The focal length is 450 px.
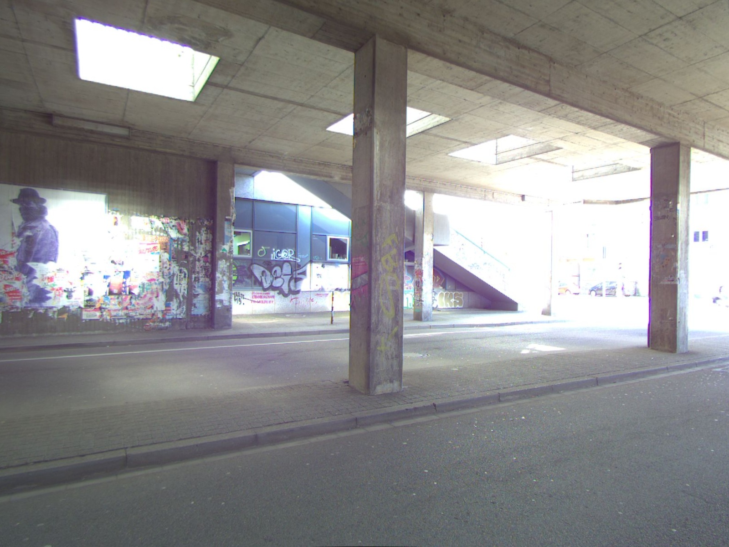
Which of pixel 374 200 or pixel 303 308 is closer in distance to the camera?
pixel 374 200

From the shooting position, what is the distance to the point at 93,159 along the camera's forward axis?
1096cm

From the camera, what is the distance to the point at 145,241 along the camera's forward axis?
11.6 meters

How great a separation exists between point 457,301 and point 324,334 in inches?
448

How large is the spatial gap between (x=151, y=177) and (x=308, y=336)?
5.67 meters

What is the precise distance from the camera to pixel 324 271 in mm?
17981

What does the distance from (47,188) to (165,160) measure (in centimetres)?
267

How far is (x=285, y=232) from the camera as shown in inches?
679

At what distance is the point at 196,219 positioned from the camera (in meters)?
12.2

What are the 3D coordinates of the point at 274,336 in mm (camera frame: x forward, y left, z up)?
(11180, 2254, -1503)

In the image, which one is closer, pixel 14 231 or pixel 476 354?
pixel 476 354

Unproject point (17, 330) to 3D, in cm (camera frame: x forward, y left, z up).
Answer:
(1023, 786, -124)

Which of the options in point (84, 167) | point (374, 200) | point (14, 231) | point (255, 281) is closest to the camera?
point (374, 200)

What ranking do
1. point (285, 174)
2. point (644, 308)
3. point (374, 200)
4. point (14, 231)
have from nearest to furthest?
1. point (374, 200)
2. point (644, 308)
3. point (14, 231)
4. point (285, 174)

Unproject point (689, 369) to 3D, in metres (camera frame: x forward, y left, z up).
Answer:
(7.29, -5.33, -1.52)

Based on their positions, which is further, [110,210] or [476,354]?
[110,210]

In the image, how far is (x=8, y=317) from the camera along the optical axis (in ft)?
33.3

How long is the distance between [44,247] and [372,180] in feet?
30.1

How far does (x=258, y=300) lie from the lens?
1661 centimetres

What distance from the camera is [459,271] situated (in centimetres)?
2034

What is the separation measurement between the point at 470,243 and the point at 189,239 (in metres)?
14.1

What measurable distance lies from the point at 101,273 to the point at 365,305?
343 inches

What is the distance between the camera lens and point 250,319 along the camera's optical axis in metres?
14.1
